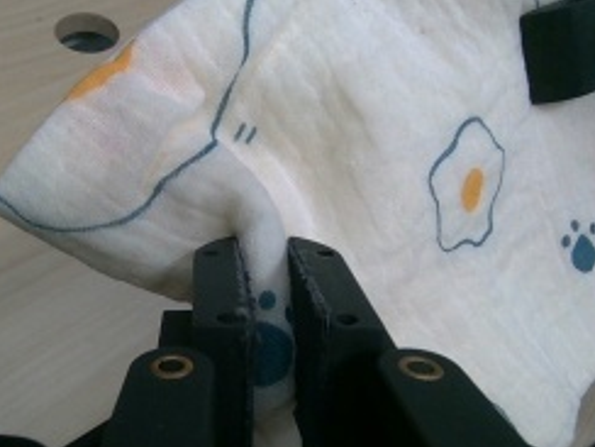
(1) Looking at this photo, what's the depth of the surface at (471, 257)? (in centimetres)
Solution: about 12.6 cm
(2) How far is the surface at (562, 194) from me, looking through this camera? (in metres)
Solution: about 0.150 m
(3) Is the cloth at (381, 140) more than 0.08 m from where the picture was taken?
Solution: yes
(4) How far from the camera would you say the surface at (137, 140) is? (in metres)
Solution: about 0.092 m
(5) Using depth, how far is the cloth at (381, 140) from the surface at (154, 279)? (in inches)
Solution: about 2.2 in
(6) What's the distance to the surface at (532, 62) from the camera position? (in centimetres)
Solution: about 13.6 cm
